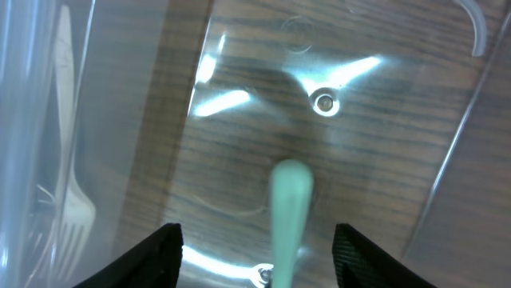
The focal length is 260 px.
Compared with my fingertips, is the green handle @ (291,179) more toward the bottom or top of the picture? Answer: Top.
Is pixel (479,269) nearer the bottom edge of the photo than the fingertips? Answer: Yes.
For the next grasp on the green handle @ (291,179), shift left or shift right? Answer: Right.
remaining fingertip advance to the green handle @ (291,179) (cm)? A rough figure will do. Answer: About 6 cm.
